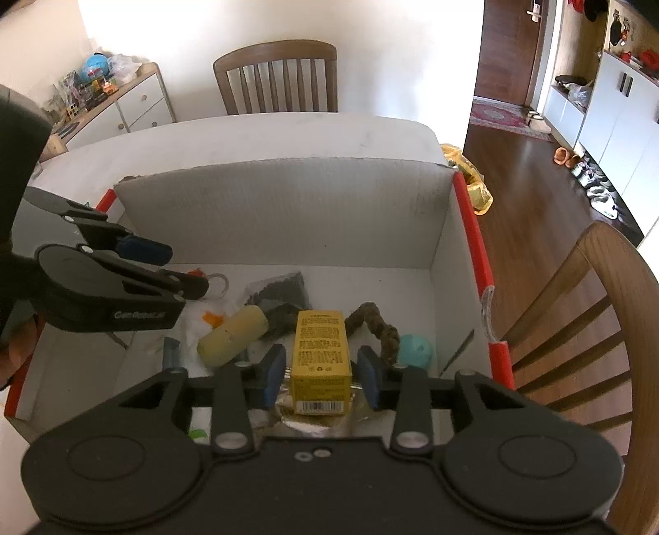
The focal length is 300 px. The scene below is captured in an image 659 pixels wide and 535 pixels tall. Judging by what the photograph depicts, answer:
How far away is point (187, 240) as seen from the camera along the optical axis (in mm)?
260

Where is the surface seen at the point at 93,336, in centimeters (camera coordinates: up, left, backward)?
(-4.4, 18.4, -19.3)

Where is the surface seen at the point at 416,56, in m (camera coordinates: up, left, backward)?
(0.809, -0.339, -0.851)

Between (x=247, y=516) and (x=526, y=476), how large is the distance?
50mm

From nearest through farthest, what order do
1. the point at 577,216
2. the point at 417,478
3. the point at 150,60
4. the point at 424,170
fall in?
1. the point at 417,478
2. the point at 424,170
3. the point at 150,60
4. the point at 577,216

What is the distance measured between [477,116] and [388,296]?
2.42m

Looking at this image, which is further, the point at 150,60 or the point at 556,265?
the point at 556,265

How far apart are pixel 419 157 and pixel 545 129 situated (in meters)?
2.49

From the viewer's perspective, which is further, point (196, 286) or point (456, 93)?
point (456, 93)

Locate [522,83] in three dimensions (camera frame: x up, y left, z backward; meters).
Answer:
(1.784, -1.802, -1.883)

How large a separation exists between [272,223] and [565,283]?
0.41 m

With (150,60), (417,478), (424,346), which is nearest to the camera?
(417,478)

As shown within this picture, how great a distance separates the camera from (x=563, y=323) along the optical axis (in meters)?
0.93

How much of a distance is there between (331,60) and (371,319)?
0.99 metres

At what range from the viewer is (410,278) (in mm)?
257

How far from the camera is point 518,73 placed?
71.81 inches

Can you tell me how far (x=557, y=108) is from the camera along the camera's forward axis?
1.65m

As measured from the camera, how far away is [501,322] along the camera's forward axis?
1025 millimetres

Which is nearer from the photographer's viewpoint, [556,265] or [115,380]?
[115,380]

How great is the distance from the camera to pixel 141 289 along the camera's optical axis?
133mm

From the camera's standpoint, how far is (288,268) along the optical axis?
27.5 cm

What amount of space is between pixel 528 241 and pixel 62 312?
5.291 feet

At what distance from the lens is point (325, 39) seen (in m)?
0.85
